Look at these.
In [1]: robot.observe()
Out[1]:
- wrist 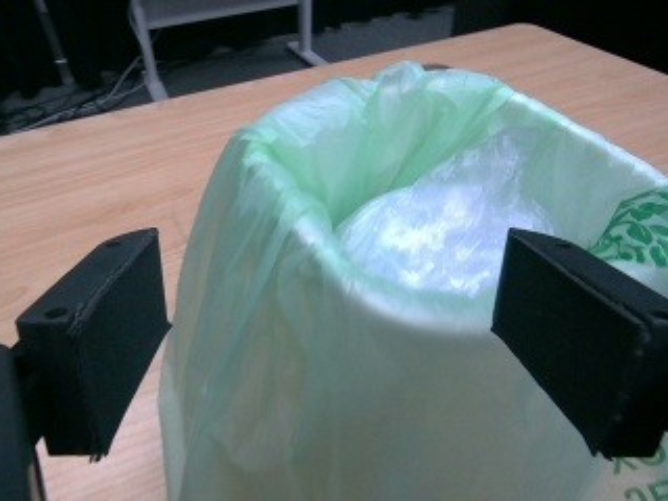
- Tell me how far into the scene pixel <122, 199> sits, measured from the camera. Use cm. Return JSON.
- {"value_cm": 38.8}
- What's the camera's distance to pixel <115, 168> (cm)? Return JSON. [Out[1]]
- {"value_cm": 42.1}
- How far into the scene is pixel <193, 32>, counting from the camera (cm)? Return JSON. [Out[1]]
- {"value_cm": 209.2}
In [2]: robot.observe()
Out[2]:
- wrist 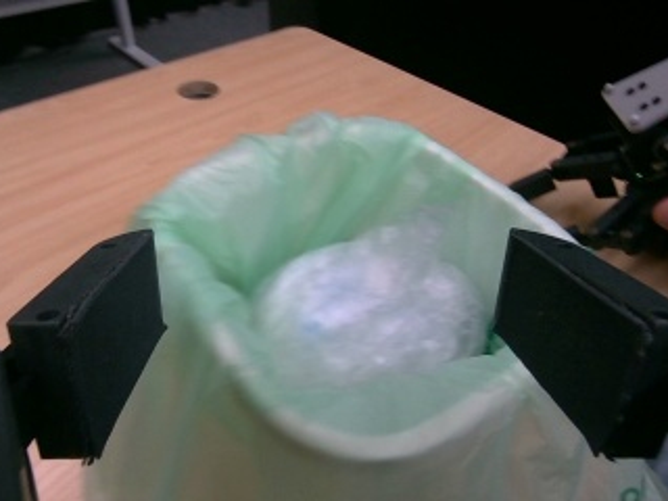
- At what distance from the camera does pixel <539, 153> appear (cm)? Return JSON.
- {"value_cm": 51.4}
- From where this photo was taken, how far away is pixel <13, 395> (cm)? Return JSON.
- {"value_cm": 5.8}
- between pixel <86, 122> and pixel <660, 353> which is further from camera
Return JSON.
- {"value": "pixel <86, 122>"}
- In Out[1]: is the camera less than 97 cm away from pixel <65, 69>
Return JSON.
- {"value": false}
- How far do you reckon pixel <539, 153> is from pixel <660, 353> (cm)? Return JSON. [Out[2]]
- {"value_cm": 49.3}
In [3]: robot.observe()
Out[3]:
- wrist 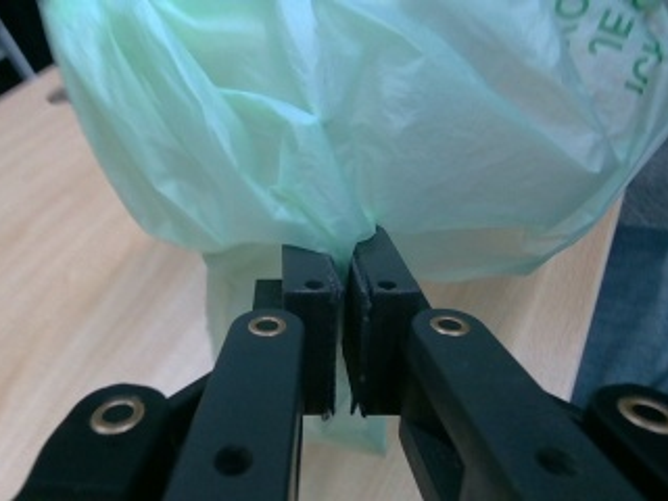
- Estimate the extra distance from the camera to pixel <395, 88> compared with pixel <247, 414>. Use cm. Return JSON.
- {"value_cm": 4.5}
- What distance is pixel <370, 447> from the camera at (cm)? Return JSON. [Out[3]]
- {"value_cm": 18.7}
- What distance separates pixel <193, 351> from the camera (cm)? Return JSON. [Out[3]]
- {"value_cm": 23.3}
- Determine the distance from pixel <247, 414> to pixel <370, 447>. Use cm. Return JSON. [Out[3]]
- {"value_cm": 14.7}
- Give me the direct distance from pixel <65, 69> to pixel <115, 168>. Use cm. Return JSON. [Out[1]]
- {"value_cm": 192.7}
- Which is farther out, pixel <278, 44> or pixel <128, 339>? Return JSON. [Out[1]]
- {"value": "pixel <278, 44>"}
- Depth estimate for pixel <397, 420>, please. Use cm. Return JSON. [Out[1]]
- {"value_cm": 11.5}
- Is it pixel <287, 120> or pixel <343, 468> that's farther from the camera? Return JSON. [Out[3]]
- {"value": "pixel <343, 468>"}
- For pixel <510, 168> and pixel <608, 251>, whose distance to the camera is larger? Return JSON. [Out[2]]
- {"value": "pixel <510, 168>"}
